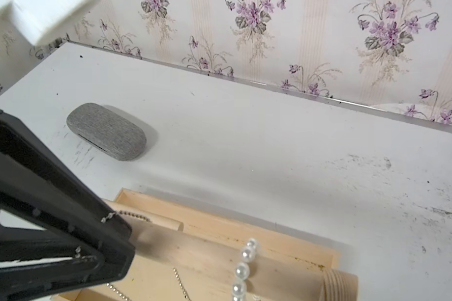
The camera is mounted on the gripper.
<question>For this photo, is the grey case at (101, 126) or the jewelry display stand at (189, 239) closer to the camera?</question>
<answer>jewelry display stand</answer>
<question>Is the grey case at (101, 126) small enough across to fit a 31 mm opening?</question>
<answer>No.</answer>
